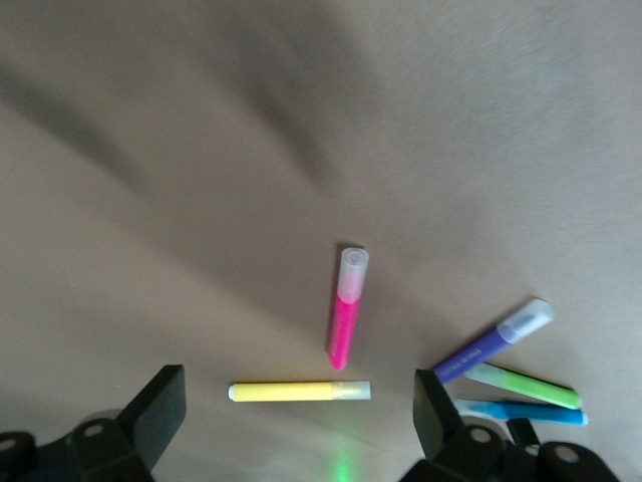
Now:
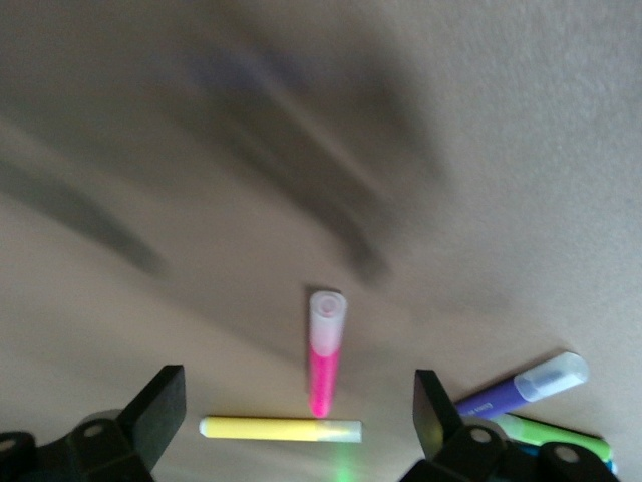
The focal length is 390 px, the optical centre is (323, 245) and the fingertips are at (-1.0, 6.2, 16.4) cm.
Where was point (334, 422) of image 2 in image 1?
[347, 383]
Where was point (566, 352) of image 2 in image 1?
[536, 300]
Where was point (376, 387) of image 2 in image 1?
[385, 343]
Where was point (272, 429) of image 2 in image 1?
[293, 391]
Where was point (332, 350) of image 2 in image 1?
[354, 307]
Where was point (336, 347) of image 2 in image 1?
[357, 305]
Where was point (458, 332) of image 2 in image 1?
[454, 283]
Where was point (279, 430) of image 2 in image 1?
[299, 391]
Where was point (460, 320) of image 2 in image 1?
[455, 271]
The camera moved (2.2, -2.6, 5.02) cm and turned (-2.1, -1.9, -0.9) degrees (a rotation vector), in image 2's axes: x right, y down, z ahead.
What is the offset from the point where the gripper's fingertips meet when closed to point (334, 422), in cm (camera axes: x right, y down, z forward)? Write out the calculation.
In image 1: (347, 383)
Lens distortion: small
Without the rotation = (347, 383) rotated by (2.1, 1.9, 0.9) degrees = (358, 368)
Disparity in y = 368 - 422 = -54 px
Pixels from centre = 368 - 245 = 123 px
Depth = (focal length * move down - pixels from centre * move ahead) / disparity = (390 * (-2.6) - 123 * 5.02) / (-54) = (-1014 - 617.46) / (-54) = -1631.46 / (-54) = 30.2 cm
Right of the camera = (x - centre x) * depth / focal length = (334 - 323) * 30.2 / 390 = 0.9 cm
Down from the camera = (y - centre y) * depth / focal length = (422 - 245) * 30.2 / 390 = 13.7 cm
From the fingertips = (right, down, depth) - fingertips = (0.9, 13.7, 30.2) - (-1.0, 6.2, 16.4) = (1.9, 7.5, 13.8) cm
Would closing now pinch that exact spot? no
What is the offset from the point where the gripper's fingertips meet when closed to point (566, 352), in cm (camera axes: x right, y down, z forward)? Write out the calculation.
In image 1: (536, 300)
Lens distortion: small
Without the rotation = (536, 300) rotated by (2.1, 1.9, 0.9) degrees = (551, 290)
Disparity in y = 290 - 352 = -62 px
Pixels from centre = 290 - 245 = 45 px
Depth = (focal length * move down - pixels from centre * move ahead) / disparity = (390 * (-2.6) - 45 * 5.02) / (-62) = (-1014 - 225.9) / (-62) = -1239.9 / (-62) = 20.0 cm
Right of the camera: about 12.6 cm
Down from the camera: about 5.6 cm
From the fingertips = (right, down, depth) - fingertips = (12.6, 5.6, 20.0) - (-1.0, 6.2, 16.4) = (13.6, -0.6, 3.6) cm
Would closing now pinch that exact spot? no
